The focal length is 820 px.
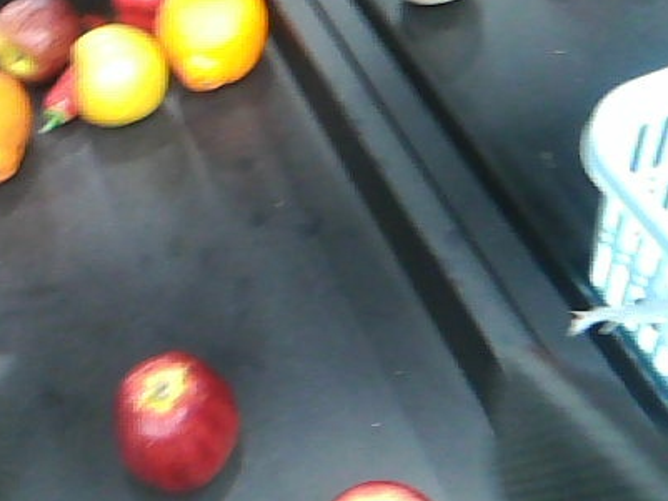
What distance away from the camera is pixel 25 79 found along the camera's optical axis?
2.334 feet

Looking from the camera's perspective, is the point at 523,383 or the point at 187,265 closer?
the point at 523,383

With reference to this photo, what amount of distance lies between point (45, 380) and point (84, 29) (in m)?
0.35

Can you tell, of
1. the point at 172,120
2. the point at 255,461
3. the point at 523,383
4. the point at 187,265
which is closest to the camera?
the point at 523,383

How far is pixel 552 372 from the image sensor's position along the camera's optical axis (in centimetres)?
11.1

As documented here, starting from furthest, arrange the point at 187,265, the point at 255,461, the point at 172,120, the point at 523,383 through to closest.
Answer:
the point at 172,120
the point at 187,265
the point at 255,461
the point at 523,383

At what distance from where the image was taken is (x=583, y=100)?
2.220 ft

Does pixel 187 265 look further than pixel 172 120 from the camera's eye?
No

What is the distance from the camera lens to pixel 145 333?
576mm

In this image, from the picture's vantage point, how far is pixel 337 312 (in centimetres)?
57.7

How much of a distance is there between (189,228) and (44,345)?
0.447 ft

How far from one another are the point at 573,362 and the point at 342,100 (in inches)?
9.85

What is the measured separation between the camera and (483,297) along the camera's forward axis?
49.9 cm

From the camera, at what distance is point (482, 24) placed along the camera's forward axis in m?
0.74

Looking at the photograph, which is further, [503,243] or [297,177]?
[297,177]

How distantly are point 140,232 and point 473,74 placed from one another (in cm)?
30.8

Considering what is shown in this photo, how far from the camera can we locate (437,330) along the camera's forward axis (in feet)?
1.84

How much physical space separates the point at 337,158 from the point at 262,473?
0.26m

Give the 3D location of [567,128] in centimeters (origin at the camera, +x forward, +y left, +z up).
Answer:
(66.0, -18.1, 9.5)

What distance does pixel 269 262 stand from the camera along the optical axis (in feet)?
1.98

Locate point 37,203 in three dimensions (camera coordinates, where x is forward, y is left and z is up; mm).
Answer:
(653, 241, 37)

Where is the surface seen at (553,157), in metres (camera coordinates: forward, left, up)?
(0.645, -0.167, 0.072)
